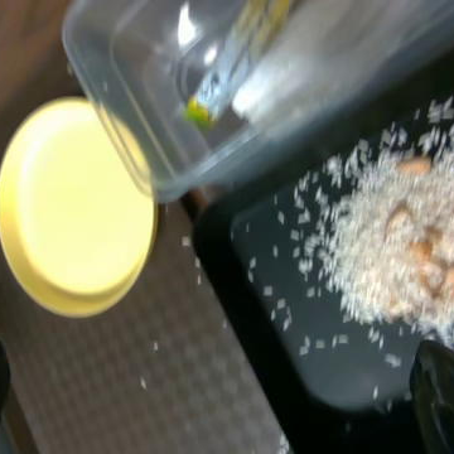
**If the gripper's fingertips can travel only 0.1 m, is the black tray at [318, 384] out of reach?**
yes

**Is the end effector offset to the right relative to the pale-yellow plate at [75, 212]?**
yes

